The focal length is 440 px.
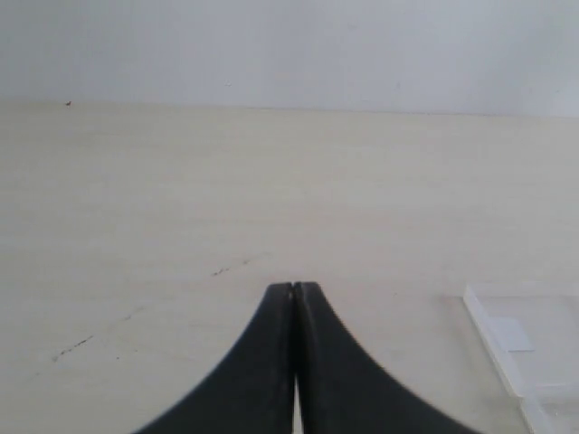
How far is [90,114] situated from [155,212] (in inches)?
10.81

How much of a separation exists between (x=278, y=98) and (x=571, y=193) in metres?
0.412

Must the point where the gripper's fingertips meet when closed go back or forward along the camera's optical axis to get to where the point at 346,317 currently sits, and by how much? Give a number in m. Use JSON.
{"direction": "forward", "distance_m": 0.230}

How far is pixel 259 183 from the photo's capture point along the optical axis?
20.16 inches

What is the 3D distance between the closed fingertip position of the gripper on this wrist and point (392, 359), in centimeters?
22.9

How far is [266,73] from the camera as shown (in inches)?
26.27

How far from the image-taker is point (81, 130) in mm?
595

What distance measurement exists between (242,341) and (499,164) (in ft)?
1.890

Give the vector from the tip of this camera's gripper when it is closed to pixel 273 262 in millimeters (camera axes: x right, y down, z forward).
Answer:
(-14, 27, 279)

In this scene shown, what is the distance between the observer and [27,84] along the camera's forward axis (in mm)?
661

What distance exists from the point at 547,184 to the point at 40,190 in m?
0.579

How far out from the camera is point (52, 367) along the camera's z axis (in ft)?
0.985

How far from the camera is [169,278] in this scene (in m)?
0.375

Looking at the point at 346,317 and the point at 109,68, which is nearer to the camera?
the point at 346,317

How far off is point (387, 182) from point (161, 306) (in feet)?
0.987

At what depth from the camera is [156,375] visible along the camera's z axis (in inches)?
11.80

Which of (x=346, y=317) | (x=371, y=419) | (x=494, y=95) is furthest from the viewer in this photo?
(x=494, y=95)

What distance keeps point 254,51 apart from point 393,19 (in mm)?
200

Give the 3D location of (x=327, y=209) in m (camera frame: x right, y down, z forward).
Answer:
(0.043, 0.013, 0.474)

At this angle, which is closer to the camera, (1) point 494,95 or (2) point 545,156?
(2) point 545,156

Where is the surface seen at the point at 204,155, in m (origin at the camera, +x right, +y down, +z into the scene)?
(-0.105, -0.051, 0.558)

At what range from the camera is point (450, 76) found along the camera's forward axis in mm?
683

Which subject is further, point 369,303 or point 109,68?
point 109,68

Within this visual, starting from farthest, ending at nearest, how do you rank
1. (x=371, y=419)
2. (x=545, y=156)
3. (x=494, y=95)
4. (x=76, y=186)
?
(x=494, y=95)
(x=545, y=156)
(x=76, y=186)
(x=371, y=419)

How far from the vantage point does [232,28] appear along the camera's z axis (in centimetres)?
62.5

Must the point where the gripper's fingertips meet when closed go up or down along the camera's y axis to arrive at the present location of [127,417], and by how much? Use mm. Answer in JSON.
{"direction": "down", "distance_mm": 103}

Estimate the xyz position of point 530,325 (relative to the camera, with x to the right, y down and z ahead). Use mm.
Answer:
(191, 102, 354)
